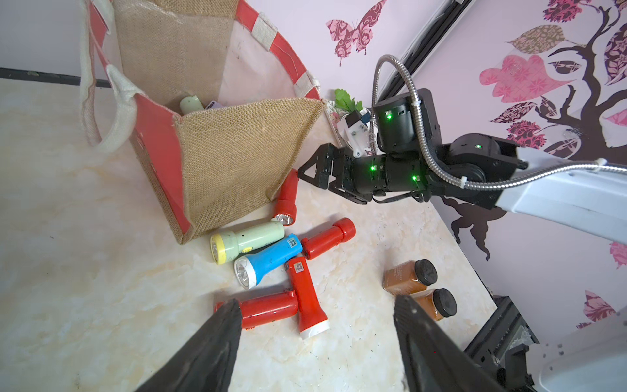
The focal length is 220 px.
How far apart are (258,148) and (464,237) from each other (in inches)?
29.89

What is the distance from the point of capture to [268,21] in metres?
0.351

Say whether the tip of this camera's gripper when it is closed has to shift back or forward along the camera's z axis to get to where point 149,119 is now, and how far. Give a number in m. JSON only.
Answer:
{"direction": "forward", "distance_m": 0.112}

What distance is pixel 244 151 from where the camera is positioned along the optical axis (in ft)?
0.879

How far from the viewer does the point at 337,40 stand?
2.087ft

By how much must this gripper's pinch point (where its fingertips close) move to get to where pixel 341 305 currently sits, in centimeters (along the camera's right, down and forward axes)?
(4.9, 15.8, 32.0)

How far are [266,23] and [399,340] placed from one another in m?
0.419

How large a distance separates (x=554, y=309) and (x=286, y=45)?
89.0cm

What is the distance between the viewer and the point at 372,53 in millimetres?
728

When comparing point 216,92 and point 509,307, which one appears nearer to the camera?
point 216,92

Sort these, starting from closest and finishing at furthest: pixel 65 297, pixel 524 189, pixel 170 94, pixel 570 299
pixel 524 189 < pixel 65 297 < pixel 170 94 < pixel 570 299

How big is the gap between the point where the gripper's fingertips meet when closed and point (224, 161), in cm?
21.4

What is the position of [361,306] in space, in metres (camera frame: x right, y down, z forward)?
(0.089, 0.218, 0.431)

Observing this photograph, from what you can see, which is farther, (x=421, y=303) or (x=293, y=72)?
(x=421, y=303)

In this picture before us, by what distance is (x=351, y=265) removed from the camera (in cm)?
46.9

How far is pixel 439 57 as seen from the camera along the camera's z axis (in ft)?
2.406

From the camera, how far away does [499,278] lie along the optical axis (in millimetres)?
672

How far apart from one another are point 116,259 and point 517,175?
509 mm

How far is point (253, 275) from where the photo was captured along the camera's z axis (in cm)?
32.9

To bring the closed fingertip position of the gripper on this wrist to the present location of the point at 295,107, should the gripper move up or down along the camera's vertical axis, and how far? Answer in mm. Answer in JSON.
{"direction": "up", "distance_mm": 146}

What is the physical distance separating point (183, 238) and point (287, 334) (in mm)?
217

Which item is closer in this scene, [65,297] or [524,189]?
[524,189]

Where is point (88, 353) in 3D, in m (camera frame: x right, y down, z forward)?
(-0.260, 0.178, 0.251)

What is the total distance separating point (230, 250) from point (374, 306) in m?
0.303

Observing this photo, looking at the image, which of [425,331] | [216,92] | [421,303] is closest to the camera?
[425,331]

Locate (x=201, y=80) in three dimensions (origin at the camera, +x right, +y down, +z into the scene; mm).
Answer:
(-212, -187, 406)

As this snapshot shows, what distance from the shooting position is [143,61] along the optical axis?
1.081 ft
